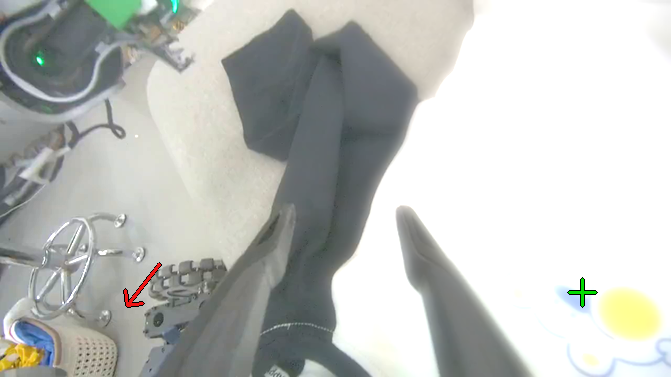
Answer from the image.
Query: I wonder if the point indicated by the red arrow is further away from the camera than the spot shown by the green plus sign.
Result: yep
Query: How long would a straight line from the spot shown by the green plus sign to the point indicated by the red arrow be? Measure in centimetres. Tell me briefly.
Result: About 107.7 cm apart.
